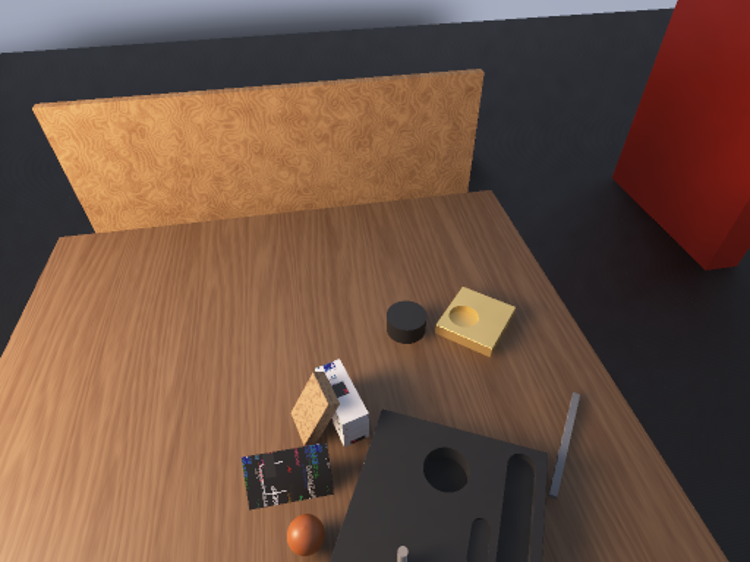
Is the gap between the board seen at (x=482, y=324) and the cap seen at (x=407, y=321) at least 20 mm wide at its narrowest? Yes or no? No.
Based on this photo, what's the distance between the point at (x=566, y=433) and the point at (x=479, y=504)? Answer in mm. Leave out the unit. 160
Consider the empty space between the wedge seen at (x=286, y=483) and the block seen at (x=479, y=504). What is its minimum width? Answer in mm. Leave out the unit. 27
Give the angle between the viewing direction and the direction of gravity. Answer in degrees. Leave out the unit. 47
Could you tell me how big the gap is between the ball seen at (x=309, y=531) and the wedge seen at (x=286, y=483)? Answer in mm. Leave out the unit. 29
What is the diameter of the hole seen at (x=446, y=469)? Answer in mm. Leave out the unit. 53
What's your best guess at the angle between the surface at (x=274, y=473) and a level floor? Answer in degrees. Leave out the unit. 52
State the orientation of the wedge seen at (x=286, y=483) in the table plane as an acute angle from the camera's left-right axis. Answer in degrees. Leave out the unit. 10
